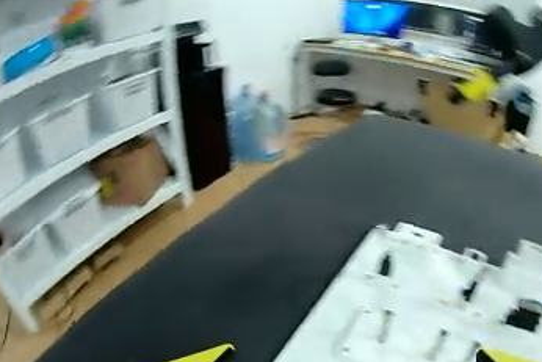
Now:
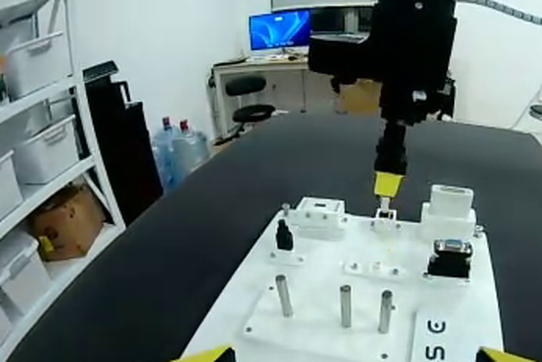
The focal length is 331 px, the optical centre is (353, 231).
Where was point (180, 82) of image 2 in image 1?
[265, 51]
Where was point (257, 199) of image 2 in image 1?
[351, 210]
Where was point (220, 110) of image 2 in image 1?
[300, 85]
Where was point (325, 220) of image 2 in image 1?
[419, 250]
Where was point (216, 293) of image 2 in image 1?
[314, 304]
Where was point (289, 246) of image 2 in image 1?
[388, 273]
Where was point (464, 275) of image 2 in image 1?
[533, 329]
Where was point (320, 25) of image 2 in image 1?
[414, 21]
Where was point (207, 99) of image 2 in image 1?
[289, 72]
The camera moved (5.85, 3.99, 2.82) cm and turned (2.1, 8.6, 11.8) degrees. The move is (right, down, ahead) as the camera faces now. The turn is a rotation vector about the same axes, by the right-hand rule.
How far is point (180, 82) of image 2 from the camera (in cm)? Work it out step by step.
Same point in image 1: (265, 51)
Lens distortion: too large to triangulate
Depth by eye ≈ 206.3 cm
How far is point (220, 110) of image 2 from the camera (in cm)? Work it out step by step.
Same point in image 1: (300, 85)
Lens distortion: too large to triangulate
Depth by eye ≈ 256.5 cm
